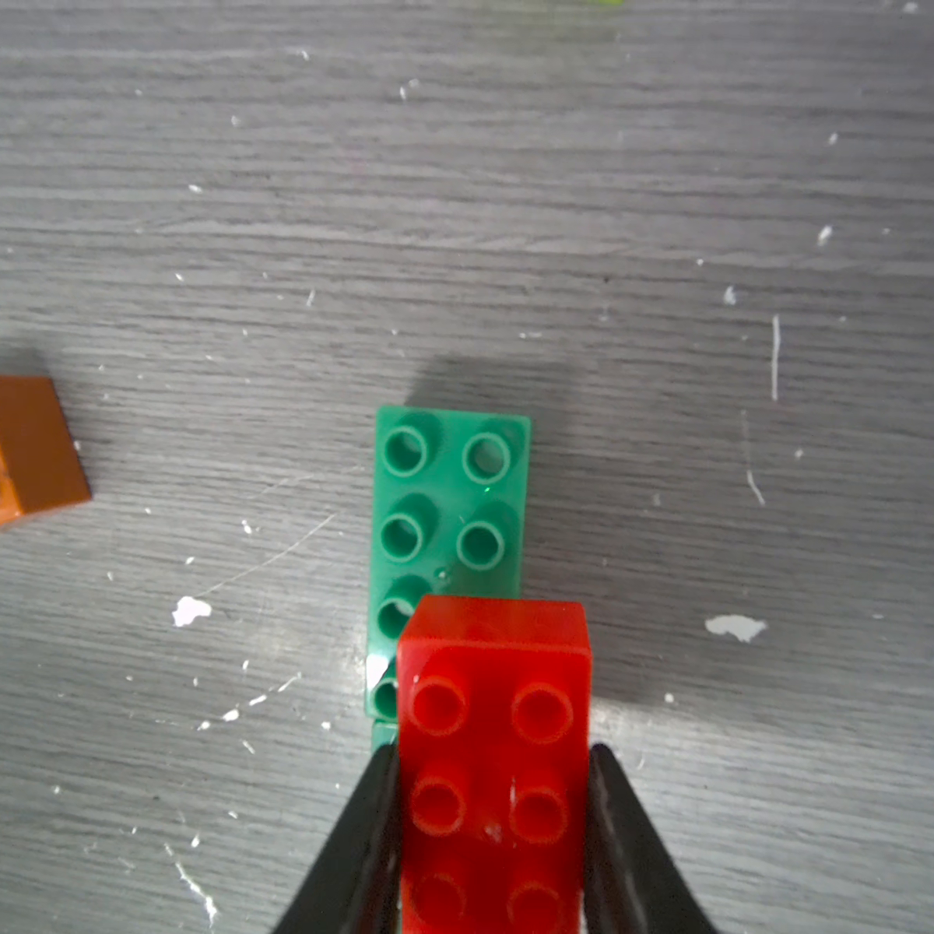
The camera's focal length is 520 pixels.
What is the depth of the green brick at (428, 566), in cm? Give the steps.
Physical size ≈ 3.1 cm
Edge pixels: (370, 563), (521, 571)
Apparent size = √((521 - 370)² + (571 - 563)²) = 151 px
Depth = focal length × physical size / apparent size = 520 × 3.1 / 151 = 10.7 cm
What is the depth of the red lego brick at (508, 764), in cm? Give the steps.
Physical size ≈ 3.0 cm
Edge pixels: (401, 764), (588, 764)
Apparent size = 588 - 401 = 187 px
Depth = focal length × physical size / apparent size = 520 × 3.0 / 187 = 8.3 cm
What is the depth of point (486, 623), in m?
0.089
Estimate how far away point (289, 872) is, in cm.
14.4
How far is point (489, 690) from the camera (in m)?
0.083
